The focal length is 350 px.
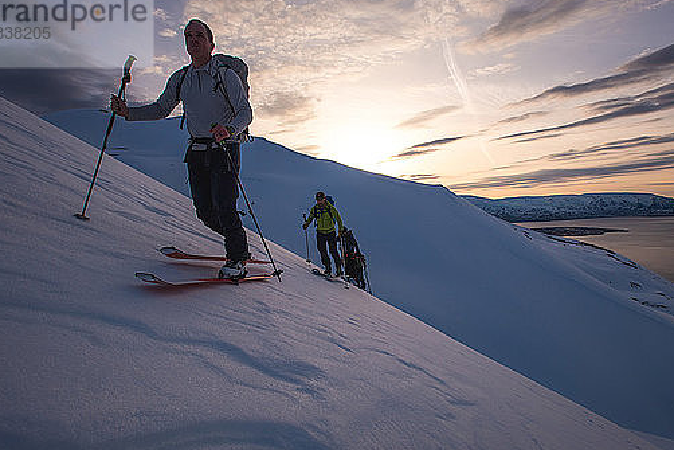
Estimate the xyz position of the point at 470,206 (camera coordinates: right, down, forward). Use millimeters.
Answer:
(8316, -1129, 21407)

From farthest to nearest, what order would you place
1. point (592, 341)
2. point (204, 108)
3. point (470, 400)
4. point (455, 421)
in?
point (592, 341) > point (204, 108) > point (470, 400) > point (455, 421)

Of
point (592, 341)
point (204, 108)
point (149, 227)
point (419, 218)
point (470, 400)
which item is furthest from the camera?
point (419, 218)

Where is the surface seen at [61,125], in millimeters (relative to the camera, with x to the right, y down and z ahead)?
(-30933, -11073, 41645)

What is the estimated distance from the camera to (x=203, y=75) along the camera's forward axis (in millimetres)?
3489

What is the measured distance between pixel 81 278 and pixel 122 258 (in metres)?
0.69

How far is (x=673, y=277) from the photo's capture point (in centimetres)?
4824

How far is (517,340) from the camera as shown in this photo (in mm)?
11522

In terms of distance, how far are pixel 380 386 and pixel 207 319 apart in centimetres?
125

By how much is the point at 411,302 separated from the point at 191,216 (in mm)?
8672

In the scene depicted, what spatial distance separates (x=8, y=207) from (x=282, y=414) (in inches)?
108

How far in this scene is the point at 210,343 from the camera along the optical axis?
208 cm

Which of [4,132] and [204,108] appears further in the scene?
[4,132]

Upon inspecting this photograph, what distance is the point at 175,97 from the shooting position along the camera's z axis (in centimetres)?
366

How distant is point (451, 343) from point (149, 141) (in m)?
34.2

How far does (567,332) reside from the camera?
12.2 m

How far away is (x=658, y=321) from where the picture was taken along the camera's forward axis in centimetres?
1313

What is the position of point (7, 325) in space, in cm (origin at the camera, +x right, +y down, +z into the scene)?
(-139, 43, 155)

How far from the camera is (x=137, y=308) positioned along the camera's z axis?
85.7 inches

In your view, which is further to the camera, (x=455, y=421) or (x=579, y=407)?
(x=579, y=407)

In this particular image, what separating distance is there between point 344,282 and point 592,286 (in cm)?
1450

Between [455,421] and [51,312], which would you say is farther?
[455,421]

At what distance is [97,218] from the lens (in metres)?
3.58
